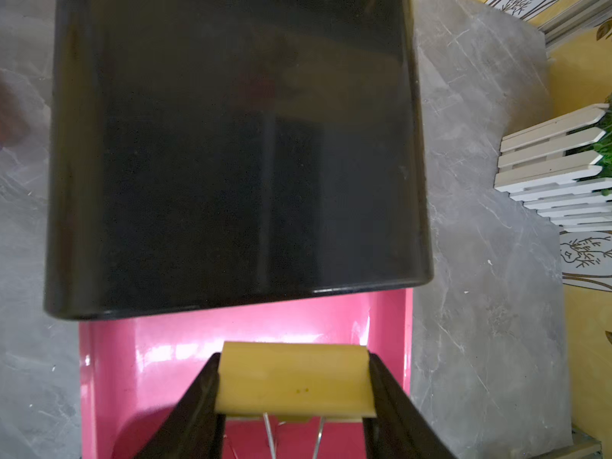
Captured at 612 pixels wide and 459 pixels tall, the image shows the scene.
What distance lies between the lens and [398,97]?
5.65 inches

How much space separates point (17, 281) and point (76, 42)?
0.763ft

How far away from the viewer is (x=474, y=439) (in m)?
0.398

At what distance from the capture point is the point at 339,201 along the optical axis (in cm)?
12.5

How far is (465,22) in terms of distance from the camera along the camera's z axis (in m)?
0.456

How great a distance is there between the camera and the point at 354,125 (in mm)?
131

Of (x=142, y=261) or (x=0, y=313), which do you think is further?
(x=0, y=313)

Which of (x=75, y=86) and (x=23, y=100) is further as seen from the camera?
(x=23, y=100)

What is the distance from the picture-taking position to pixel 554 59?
0.548 m

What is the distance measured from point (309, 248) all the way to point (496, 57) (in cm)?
58.1

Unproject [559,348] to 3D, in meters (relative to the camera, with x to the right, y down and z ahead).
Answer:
(0.440, 0.194, 0.484)

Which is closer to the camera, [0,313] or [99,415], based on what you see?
[99,415]

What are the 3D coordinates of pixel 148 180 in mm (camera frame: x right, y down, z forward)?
(-61, -18, 94)

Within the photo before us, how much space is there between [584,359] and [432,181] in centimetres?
44.8

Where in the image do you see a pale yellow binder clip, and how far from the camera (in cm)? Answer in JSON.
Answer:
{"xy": [295, 381], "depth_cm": 7.5}

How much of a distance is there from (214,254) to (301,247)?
3.8 centimetres

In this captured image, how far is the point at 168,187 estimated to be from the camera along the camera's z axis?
9.7 cm

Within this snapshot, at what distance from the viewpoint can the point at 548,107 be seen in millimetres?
527
